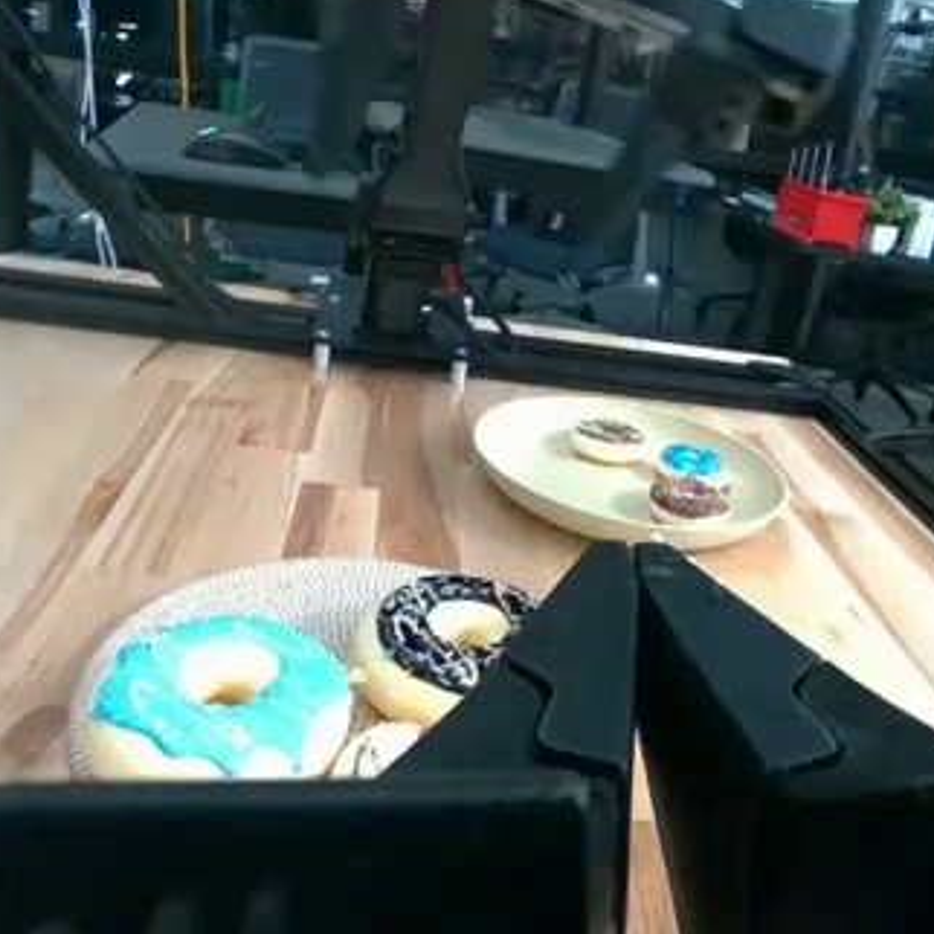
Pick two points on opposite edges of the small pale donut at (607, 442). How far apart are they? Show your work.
Real span ≈ 5.2 cm
Edge pixels: (572, 440), (645, 440)
Apparent span = 645 - 572 = 73 px
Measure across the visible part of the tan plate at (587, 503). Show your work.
Real span ≈ 20.0 cm
Edge pixels: (477, 452), (787, 496)
Apparent span = √((787 - 477)² + (496 - 452)²) = 313 px
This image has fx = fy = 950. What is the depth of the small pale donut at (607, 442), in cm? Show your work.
Distance = focal length × real span / apparent span = 950 × 5.2 / 73 = 67.7 cm
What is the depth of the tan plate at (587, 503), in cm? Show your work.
Distance = focal length × real span / apparent span = 950 × 20.0 / 313 = 60.7 cm
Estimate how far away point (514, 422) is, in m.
0.643
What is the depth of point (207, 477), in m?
0.528
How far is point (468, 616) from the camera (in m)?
0.375
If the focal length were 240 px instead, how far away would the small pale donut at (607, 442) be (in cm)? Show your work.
Distance = focal length × real span / apparent span = 240 × 5.2 / 73 = 17.1 cm
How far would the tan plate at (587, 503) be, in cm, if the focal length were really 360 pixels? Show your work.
Distance = focal length × real span / apparent span = 360 × 20.0 / 313 = 23.0 cm
